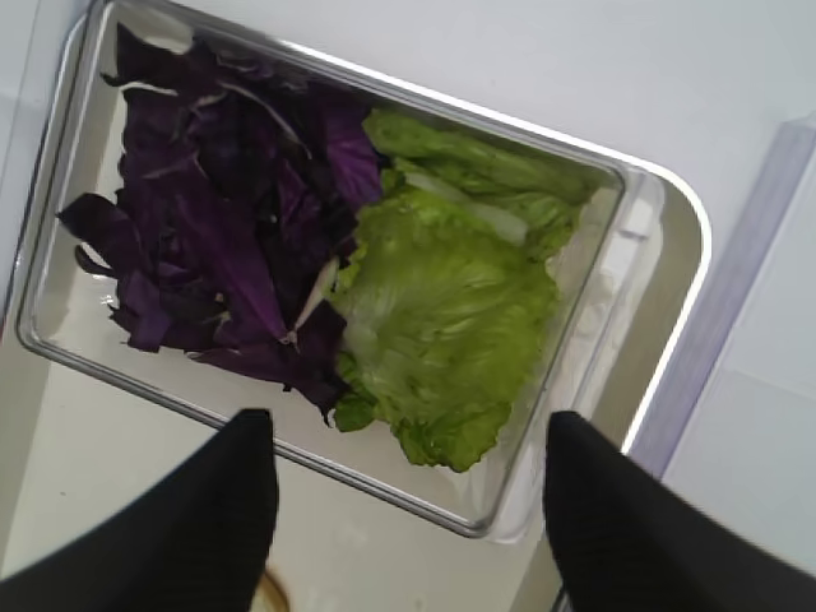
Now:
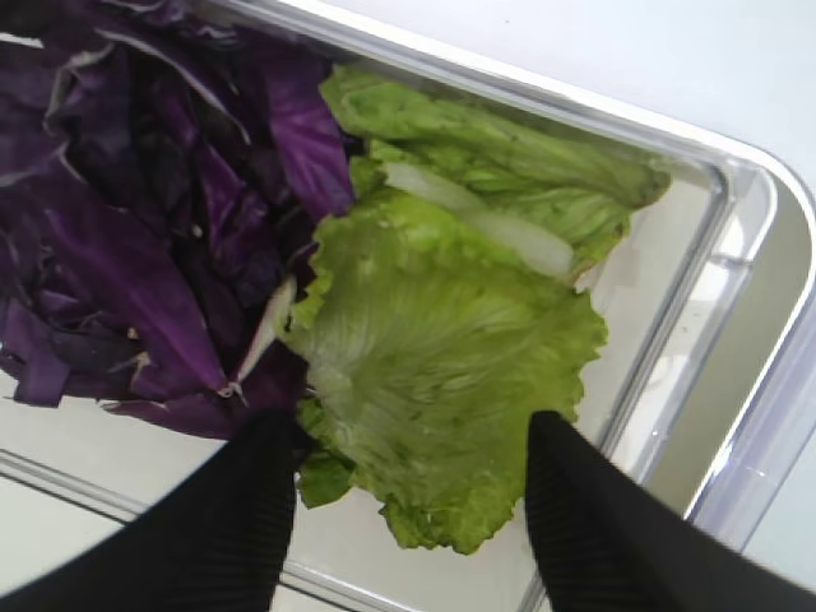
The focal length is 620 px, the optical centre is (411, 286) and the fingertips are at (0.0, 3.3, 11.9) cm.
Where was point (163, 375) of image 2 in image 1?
[239, 327]
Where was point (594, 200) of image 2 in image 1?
[548, 200]
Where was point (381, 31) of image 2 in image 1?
[405, 85]
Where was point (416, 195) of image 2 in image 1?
[426, 191]
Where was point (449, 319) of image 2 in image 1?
[447, 279]
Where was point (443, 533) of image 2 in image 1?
[442, 453]
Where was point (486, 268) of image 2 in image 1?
[470, 235]
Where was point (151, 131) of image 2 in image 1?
[249, 147]
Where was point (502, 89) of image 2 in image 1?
[484, 122]
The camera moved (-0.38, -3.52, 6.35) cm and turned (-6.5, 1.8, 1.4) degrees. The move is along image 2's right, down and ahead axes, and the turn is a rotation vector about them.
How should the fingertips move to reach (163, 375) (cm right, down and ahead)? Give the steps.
Match in image 1: (239, 327)
Lens distortion: small
Without the rotation = (239, 327) rotated by (6.5, -1.8, -1.4) degrees = (218, 261)
Shift in y = 261 - 375 = -114 px
Pixels from centre = 261 - 286 = -25 px
Depth = (focal length × move down - pixels from centre × move ahead) / shift = (620 × (-3.52) - (-25) × 6.35) / (-114) = (-2182.4 - (-158.75)) / (-114) = -2023.65 / (-114) = 17.8 cm
Right of the camera = (x - centre x) × depth / focal length = (163 - 411) × 17.8 / 620 = -7.1 cm
Down from the camera = (y - centre y) × depth / focal length = (375 - 286) × 17.8 / 620 = 2.6 cm
Offset = (right, down, depth) - fingertips = (-7.1, 2.6, 17.8) - (0.0, 3.3, 11.9) = (-7.1, -0.7, 5.9) cm
Between the fingers? no
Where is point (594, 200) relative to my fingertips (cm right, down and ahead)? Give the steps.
Match in image 1: (548, 200)
Lens distortion: small
Without the rotation = (548, 200) rotated by (6.5, -1.8, -1.4) degrees = (528, 124)
Shift in y = 124 - 200 = -76 px
Pixels from centre = 124 - 286 = -162 px
Depth = (focal length × move down - pixels from centre × move ahead) / shift = (620 × (-3.52) - (-162) × 6.35) / (-76) = (-2182.4 - (-1028.7)) / (-76) = -1153.7 / (-76) = 15.2 cm
Right of the camera = (x - centre x) × depth / focal length = (594 - 411) × 15.2 / 620 = 4.5 cm
Down from the camera = (y - centre y) × depth / focal length = (200 - 286) × 15.2 / 620 = -2.1 cm
Offset = (right, down, depth) - fingertips = (4.5, -2.1, 15.2) - (0.0, 3.3, 11.9) = (4.5, -5.4, 3.3) cm
Between the fingers? no
